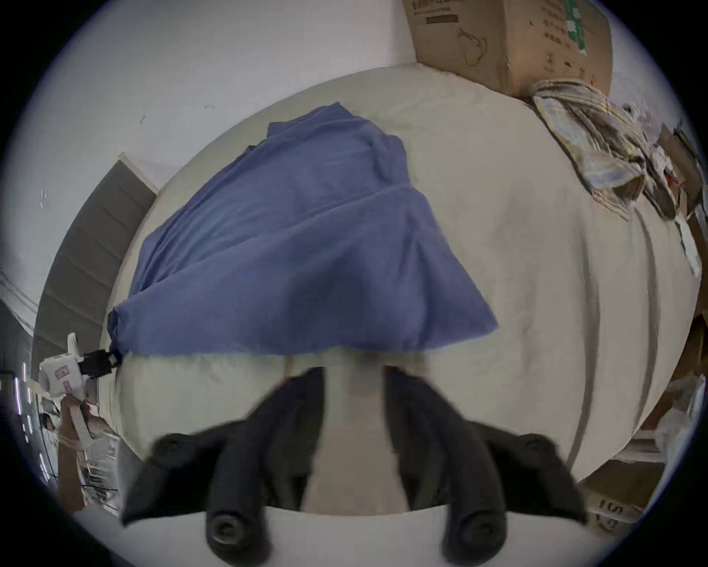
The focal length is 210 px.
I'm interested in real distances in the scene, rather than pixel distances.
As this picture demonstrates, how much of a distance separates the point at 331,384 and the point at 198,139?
1205 mm

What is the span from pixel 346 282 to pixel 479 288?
92 millimetres

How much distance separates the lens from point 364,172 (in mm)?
203

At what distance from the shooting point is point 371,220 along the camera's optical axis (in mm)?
159

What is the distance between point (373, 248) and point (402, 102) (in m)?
0.346

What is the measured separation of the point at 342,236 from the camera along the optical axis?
0.159 metres

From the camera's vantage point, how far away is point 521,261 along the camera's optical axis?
0.401 ft

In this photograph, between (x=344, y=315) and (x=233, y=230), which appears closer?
(x=344, y=315)

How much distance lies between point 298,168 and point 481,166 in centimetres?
22.1

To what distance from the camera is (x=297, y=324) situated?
146 mm

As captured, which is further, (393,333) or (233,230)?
(233,230)

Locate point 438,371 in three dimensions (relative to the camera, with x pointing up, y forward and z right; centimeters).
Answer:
(-5.3, 11.2, 5.1)

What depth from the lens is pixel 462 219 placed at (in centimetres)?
15.2

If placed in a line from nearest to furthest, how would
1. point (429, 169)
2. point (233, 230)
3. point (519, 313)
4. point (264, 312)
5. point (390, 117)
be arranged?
point (519, 313) → point (264, 312) → point (429, 169) → point (233, 230) → point (390, 117)

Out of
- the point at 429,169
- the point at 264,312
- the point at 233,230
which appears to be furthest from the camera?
the point at 233,230

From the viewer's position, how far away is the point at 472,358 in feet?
0.357

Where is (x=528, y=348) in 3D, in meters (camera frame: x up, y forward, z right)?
(-0.041, 0.098, 0.110)

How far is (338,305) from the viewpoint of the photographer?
14.3cm

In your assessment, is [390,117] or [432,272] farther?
[390,117]

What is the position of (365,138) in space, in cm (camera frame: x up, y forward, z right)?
(18.9, 23.2, 1.5)

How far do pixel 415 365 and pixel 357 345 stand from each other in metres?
0.039

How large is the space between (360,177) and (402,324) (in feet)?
0.518

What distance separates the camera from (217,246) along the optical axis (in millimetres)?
229
